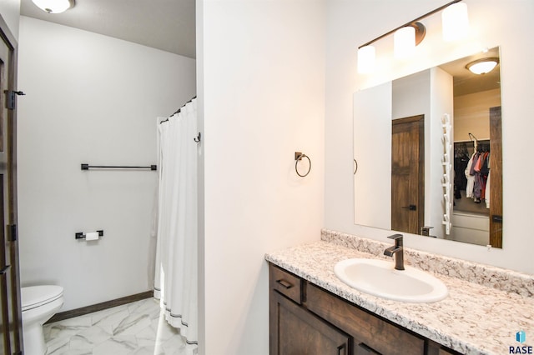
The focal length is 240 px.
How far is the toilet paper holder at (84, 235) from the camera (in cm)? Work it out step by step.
Opposite edges: (74, 236), (103, 233)
Physical size ≈ 27.7 cm
Apparent size = √((103 - 74)² + (236 - 233)²) = 29 px
Distance = focal length · physical size / apparent size = 240 · 27.7 / 29 = 229.2 cm
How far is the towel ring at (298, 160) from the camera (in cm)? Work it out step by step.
Opposite edges: (301, 152), (301, 177)
Physical size ≈ 17.1 cm
Apparent size = 177 - 152 = 25 px
Distance = focal length · physical size / apparent size = 240 · 17.1 / 25 = 164.2 cm
